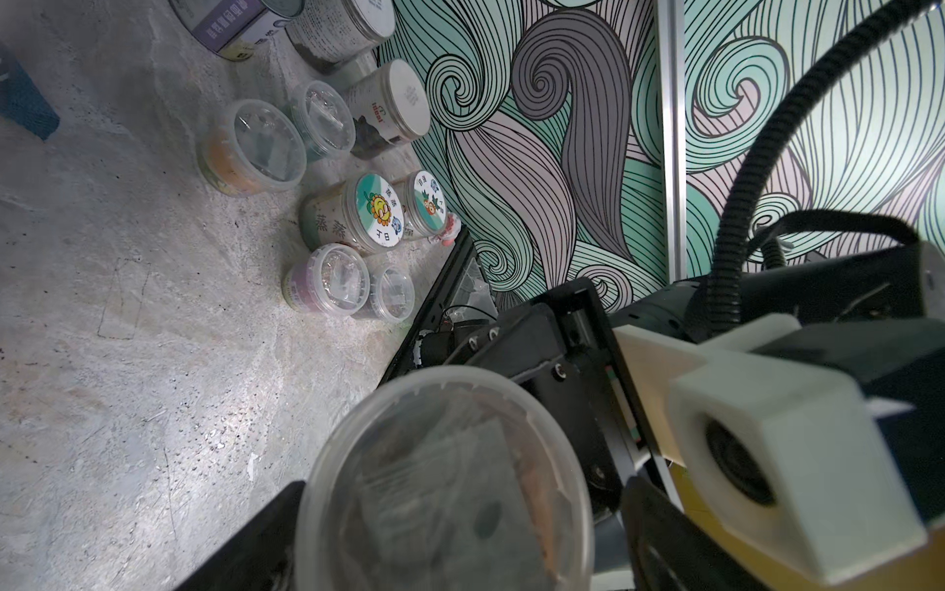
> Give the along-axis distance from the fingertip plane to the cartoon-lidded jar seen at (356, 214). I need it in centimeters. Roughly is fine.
Approximately 27 centimeters
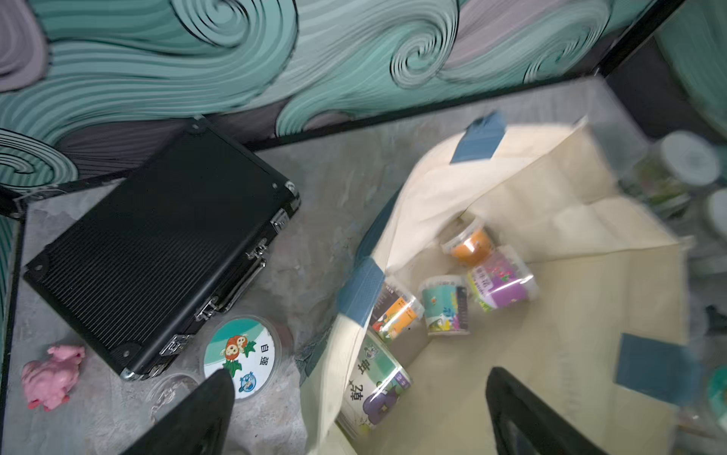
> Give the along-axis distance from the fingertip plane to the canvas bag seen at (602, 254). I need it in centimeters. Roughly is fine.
Approximately 15 centimeters
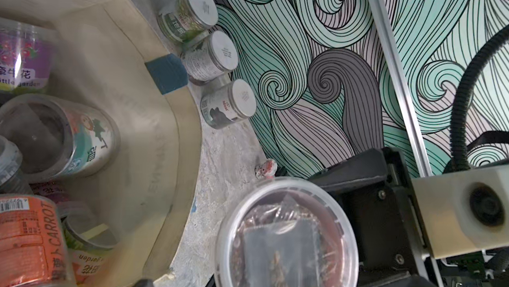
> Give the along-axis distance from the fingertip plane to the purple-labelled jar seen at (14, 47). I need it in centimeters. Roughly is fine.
Approximately 20 centimeters
